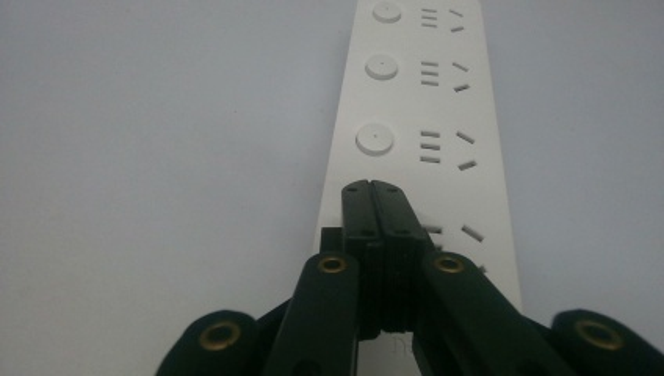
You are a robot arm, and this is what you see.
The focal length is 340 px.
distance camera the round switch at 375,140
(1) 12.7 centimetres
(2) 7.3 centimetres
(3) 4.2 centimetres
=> 1
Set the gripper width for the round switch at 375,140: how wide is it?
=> 1.3 centimetres
